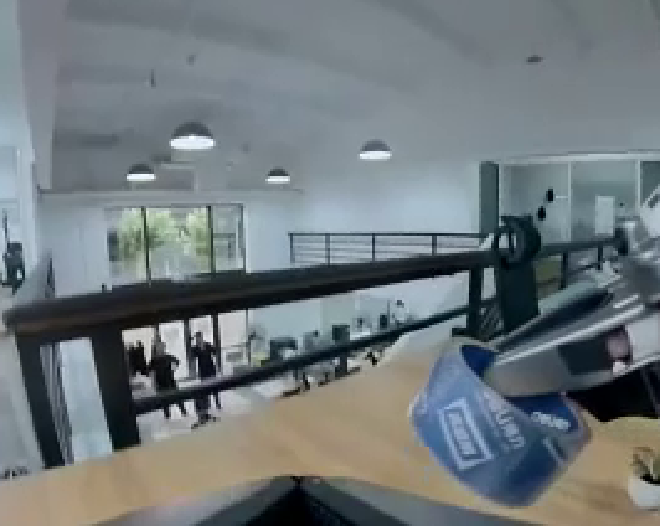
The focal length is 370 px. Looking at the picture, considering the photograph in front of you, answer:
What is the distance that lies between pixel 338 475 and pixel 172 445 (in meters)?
0.307

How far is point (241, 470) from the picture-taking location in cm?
52.7

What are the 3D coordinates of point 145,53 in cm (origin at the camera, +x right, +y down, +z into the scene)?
(-251.1, -299.4, 460.9)

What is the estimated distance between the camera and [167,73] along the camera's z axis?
5.286 meters

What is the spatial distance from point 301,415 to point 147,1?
4777 millimetres

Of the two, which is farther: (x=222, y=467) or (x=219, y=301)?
(x=219, y=301)

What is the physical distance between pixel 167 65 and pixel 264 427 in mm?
5948

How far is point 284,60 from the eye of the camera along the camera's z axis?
214.52 inches

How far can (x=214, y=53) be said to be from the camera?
4.975 meters

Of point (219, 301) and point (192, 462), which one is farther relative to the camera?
point (219, 301)

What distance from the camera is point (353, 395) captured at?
2.677 ft

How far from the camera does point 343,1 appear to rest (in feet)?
13.400

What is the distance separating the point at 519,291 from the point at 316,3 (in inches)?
169.87

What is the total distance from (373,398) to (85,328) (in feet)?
2.019

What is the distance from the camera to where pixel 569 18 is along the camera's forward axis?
415.7 cm

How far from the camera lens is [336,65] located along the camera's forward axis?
226.08 inches

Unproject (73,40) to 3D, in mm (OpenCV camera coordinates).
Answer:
(-3215, -2960, 3911)

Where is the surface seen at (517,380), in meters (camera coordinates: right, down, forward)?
(0.100, 0.061, 0.182)

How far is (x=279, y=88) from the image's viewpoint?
6.407 meters

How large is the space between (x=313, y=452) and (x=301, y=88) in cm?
686.1
